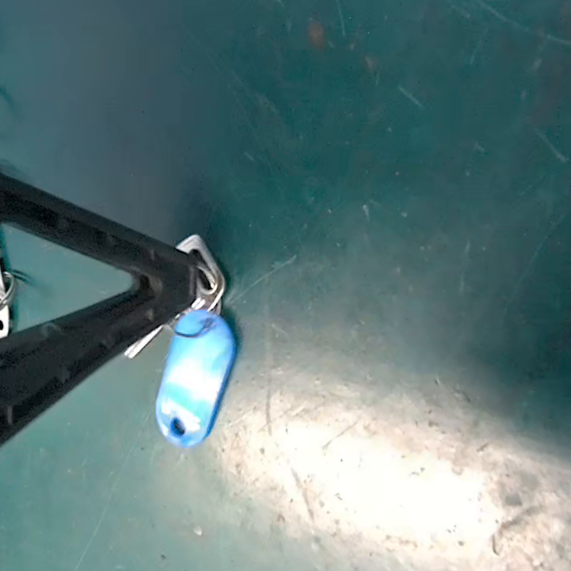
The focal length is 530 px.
Give an estimate of the overall length of the blue tag. Report lengths in millimeters. Answer in JSON. Answer: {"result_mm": 49}
What's the distance from my viewpoint to the blue tag in millimeters? Answer in JSON. Answer: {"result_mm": 182}
